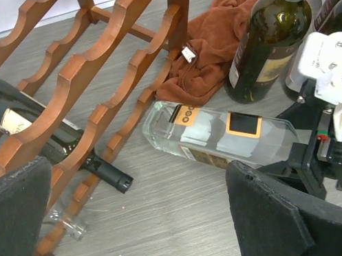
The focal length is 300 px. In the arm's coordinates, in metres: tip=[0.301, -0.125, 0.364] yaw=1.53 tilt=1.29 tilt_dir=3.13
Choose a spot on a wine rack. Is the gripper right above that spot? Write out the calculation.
Wine rack: pixel (78, 79)
Going straight down, the gripper lands at: (158, 228)
Offset right in the picture ≈ -0.069 m
Offset up in the picture ≈ 0.117 m
Picture right, in the arm's axes = (cos(yaw), sin(yaw)) = (cos(1.53), sin(1.53)) = (0.041, 0.999)
Picture up, in the arm's axes = (-sin(yaw), cos(yaw)) = (-0.999, 0.041)
Move = offset right × picture right + offset up × picture up = -0.069 × (0.041, 0.999) + 0.117 × (-0.999, 0.041) = (-0.120, -0.064) m
Goal = tip + move = (0.301, -0.125) + (-0.120, -0.064) = (0.181, -0.189) m
Distance to move = √((-0.120)² + (-0.064)²) = 0.136 m
Lined up (within 0.02 m)? 0.136 ≥ 0.02, so no
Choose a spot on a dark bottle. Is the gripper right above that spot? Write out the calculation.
Dark bottle: pixel (15, 122)
Going straight down, the gripper lands at: (158, 228)
Offset right in the picture ≈ -0.218 m
Offset up in the picture ≈ 0.151 m
Picture right, in the arm's axes = (cos(yaw), sin(yaw)) = (cos(1.53), sin(1.53)) = (0.041, 0.999)
Picture up, in the arm's axes = (-sin(yaw), cos(yaw)) = (-0.999, 0.041)
Move = offset right × picture right + offset up × picture up = -0.218 × (0.041, 0.999) + 0.151 × (-0.999, 0.041) = (-0.160, -0.212) m
Goal = tip + move = (0.301, -0.125) + (-0.160, -0.212) = (0.141, -0.337) m
Distance to move = √((-0.160)² + (-0.212)²) = 0.266 m
Lined up (within 0.02 m)? 0.266 ≥ 0.02, so no
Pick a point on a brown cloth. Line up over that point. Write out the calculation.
Brown cloth: pixel (209, 38)
Going straight down, the gripper lands at: (158, 228)
Offset right in the picture ≈ 0.099 m
Offset up in the picture ≈ 0.319 m
Picture right, in the arm's axes = (cos(yaw), sin(yaw)) = (cos(1.53), sin(1.53)) = (0.041, 0.999)
Picture up, in the arm's axes = (-sin(yaw), cos(yaw)) = (-0.999, 0.041)
Move = offset right × picture right + offset up × picture up = 0.099 × (0.041, 0.999) + 0.319 × (-0.999, 0.041) = (-0.315, 0.112) m
Goal = tip + move = (0.301, -0.125) + (-0.315, 0.112) = (-0.014, -0.013) m
Distance to move = √((-0.315)² + 0.112²) = 0.334 m
Already lined up (within 0.02 m)? 0.334 ≥ 0.02, so no
